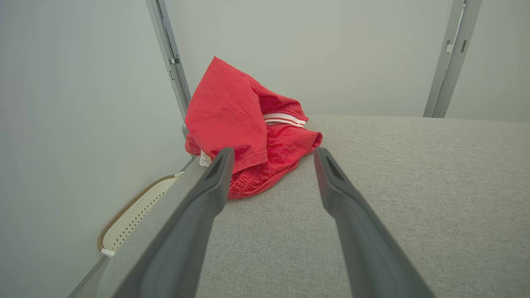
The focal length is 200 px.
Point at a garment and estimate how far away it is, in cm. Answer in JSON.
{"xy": [240, 124], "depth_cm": 30.5}
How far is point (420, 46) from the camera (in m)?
0.62
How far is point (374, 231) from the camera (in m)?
0.06
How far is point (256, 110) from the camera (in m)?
0.32
